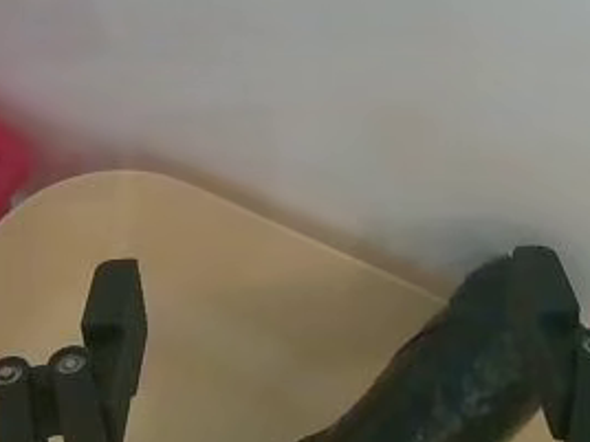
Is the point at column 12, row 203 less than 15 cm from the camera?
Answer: No.
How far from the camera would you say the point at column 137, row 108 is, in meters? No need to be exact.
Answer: 0.35 m.
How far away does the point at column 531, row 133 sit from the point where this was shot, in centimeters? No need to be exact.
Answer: 26 cm.
